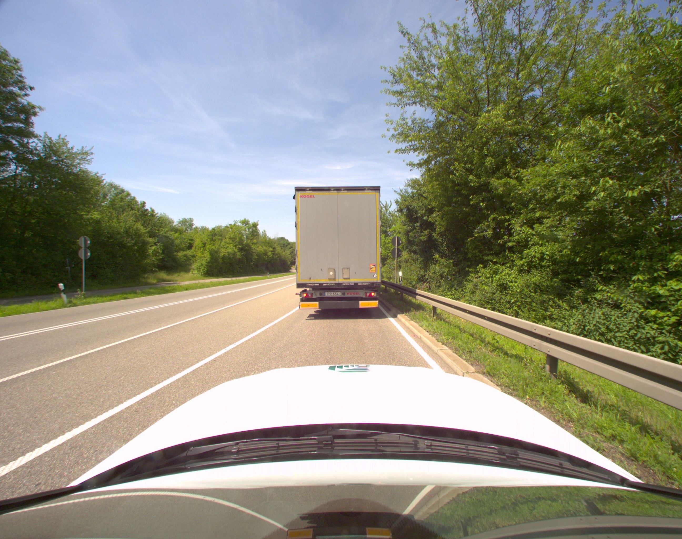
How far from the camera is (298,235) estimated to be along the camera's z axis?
7641 mm

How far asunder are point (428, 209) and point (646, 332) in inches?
417

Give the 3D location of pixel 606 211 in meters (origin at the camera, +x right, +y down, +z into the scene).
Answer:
(4.63, -0.99, 4.52)

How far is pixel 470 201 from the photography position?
8.64m

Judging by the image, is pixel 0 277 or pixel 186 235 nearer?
pixel 0 277

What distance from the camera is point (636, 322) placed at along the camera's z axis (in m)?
4.04

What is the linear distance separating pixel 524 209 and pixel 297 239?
6.81 meters

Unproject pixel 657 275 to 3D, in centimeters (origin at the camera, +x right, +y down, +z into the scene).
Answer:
(527, 13, 431)

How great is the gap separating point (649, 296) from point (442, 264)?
375 inches

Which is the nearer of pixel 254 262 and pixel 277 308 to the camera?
pixel 277 308

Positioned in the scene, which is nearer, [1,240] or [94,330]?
[94,330]

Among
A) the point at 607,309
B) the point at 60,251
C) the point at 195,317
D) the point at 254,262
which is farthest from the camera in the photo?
the point at 254,262

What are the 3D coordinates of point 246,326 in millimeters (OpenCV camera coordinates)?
(-2622, 1536, 6753)

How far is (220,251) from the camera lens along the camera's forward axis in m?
43.1

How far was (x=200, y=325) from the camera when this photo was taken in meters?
7.02

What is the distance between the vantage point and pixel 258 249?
234 feet

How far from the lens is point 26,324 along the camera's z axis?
24.7 feet

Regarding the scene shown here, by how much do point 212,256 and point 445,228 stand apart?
133 feet

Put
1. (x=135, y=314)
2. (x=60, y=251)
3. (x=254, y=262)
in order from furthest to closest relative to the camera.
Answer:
(x=254, y=262), (x=60, y=251), (x=135, y=314)

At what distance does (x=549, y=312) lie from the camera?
5.74 meters

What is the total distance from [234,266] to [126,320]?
45098 mm

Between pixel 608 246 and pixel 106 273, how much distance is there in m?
31.7

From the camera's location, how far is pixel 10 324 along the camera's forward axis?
24.5 feet
